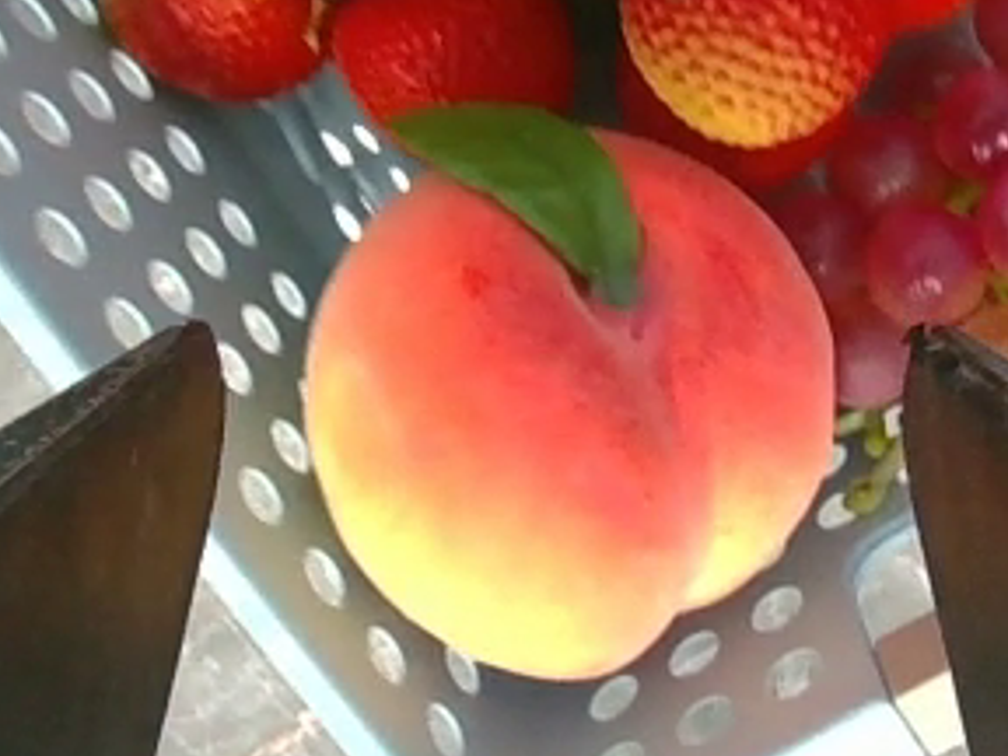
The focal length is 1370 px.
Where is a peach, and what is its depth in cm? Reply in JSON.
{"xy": [554, 467], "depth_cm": 16.7}
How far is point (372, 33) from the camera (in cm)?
20.3
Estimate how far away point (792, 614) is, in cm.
20.1
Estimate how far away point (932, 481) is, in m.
0.14
